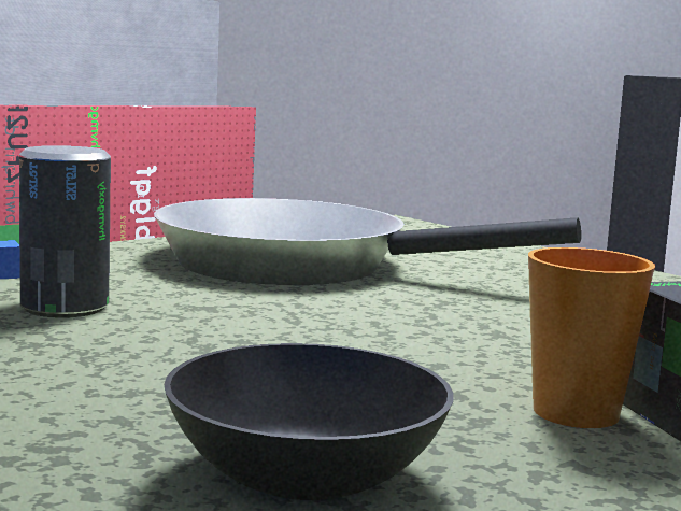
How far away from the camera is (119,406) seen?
1.882ft

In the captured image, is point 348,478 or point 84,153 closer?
point 348,478

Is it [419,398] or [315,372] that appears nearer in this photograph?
[419,398]

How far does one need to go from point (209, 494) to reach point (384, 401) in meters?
0.111

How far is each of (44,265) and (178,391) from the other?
286 mm

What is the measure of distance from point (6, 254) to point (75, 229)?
15.0cm

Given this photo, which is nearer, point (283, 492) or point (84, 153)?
point (283, 492)

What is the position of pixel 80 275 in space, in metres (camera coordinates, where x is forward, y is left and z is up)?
(0.742, 0.192, -0.015)

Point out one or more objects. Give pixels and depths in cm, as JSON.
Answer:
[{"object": "cube", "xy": [0, 259], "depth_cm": 85.1}, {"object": "can", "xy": [65, 230], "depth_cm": 73.0}, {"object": "bowl", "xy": [308, 408], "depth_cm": 54.2}, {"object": "pan", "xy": [322, 225], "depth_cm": 107.0}]

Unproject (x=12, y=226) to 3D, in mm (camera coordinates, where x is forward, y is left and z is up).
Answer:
(1306, 427, 38)

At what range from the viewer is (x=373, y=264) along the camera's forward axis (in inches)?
36.73

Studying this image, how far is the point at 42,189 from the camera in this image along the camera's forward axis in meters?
0.724

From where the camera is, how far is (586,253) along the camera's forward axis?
615mm

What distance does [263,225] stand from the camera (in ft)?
3.520

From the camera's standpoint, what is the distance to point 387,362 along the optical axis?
539 millimetres

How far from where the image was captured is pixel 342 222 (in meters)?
1.061

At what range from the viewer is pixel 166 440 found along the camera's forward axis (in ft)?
1.731

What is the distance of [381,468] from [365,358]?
0.110 metres
